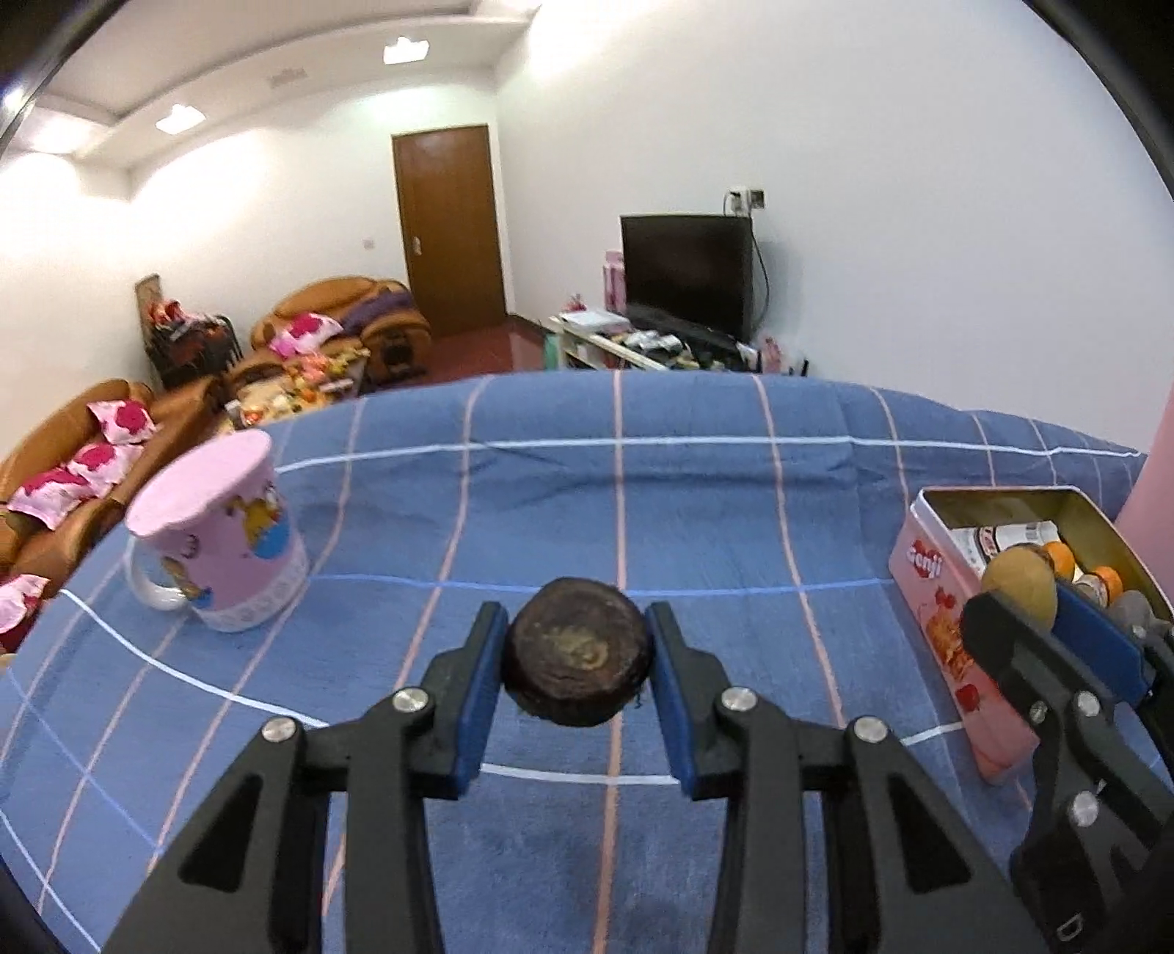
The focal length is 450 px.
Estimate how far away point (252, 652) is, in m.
0.181
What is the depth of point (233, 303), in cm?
284.1
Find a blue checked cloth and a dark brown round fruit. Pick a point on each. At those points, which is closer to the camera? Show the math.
Blue checked cloth: pixel (719, 494), depth ≈ 23.9 cm
Dark brown round fruit: pixel (577, 657), depth ≈ 10.0 cm
Compare the depths: 10.0 < 23.9
Answer: dark brown round fruit
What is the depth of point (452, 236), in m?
3.510
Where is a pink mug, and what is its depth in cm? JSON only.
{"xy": [213, 514], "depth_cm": 16.4}
